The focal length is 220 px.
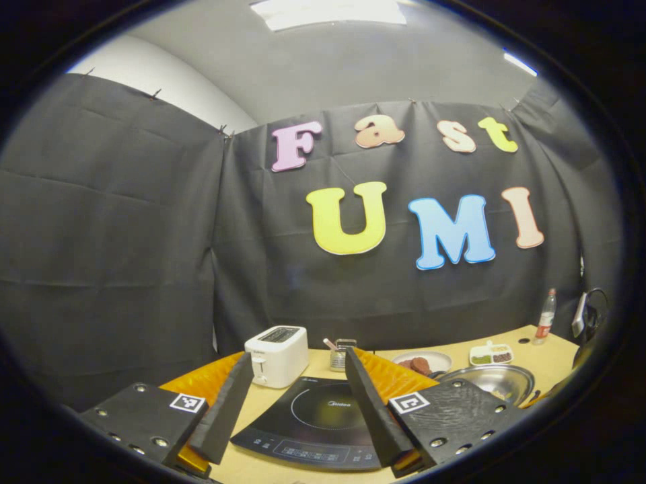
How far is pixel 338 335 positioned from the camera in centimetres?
84.4

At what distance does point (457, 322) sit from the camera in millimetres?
728

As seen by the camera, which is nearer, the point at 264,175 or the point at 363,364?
the point at 363,364

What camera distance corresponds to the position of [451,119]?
86.3cm

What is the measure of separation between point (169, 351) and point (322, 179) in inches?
44.41

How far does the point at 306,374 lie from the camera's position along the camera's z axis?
0.60 meters

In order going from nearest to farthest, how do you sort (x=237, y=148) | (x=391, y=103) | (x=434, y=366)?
(x=434, y=366) → (x=391, y=103) → (x=237, y=148)

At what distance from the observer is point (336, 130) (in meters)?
1.04

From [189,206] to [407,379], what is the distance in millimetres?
1131

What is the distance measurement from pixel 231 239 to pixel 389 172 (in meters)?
0.85

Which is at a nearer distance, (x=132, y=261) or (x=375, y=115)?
(x=132, y=261)

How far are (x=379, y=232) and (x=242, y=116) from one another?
2279 millimetres

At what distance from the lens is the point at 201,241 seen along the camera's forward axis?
94.3 centimetres

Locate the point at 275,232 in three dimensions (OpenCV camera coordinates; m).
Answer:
(-0.220, -0.049, 0.984)

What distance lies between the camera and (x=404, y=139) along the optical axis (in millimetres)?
922

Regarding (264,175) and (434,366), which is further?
(264,175)

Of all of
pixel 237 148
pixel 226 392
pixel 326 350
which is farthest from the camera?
pixel 237 148

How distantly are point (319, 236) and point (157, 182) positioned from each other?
826 millimetres

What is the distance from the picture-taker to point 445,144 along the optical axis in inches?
33.75

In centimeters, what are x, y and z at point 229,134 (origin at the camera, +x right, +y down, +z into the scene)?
(-67.5, -92.1, 130.9)

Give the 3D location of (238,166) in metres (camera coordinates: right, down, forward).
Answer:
(-0.490, -0.516, 1.133)

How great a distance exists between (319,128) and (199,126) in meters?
0.78

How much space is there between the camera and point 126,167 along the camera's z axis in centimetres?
58.2
